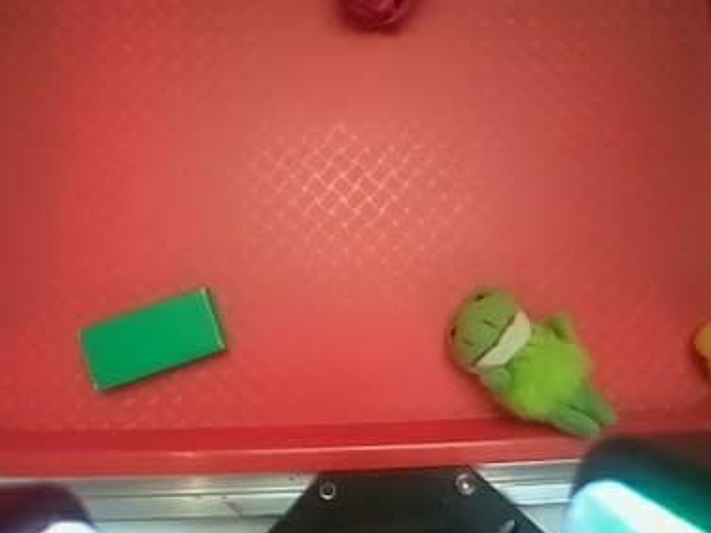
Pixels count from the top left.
How far from the camera would you say the tray at (0, 72) is? Spell it out.
Twenty-nine centimetres

What's the length of the vector from the green plush frog at (524, 360) to the green block at (154, 335)? Spell it out.
Sixteen centimetres

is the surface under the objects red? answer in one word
yes

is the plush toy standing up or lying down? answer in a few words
lying down

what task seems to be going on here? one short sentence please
the robot seems to be getting ready to pick up one of the items on the red surface.

